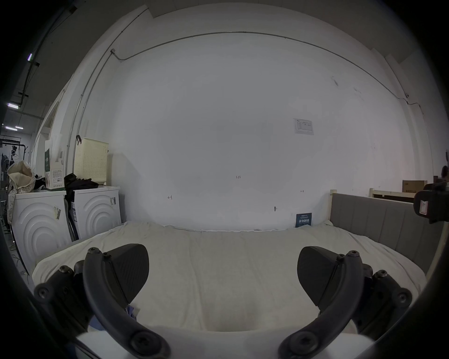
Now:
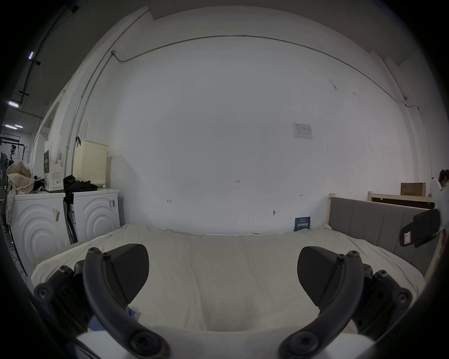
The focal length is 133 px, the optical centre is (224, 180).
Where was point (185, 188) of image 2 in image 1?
[186, 184]
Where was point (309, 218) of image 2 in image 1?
[310, 214]
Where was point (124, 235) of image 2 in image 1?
[125, 232]
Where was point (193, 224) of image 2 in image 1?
[194, 220]
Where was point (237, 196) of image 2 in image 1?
[238, 192]
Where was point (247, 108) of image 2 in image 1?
[247, 104]
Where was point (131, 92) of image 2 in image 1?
[131, 90]
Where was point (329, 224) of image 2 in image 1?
[331, 221]
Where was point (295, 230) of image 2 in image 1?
[296, 226]
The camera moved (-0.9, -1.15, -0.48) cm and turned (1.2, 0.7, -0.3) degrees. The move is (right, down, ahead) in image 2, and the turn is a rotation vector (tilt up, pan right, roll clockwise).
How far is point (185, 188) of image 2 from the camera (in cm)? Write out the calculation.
In image 1: (186, 184)
Lens distortion: small
Without the rotation = (186, 184) rotated by (-1.2, -0.7, 0.3) degrees = (184, 187)
Parallax in x = 184 - 185 = -1 px, too small to triangulate
Depth ≈ 117.4 cm
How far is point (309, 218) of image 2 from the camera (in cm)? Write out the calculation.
In image 1: (310, 214)
Lens distortion: too large to triangulate
Depth ≈ 109.8 cm
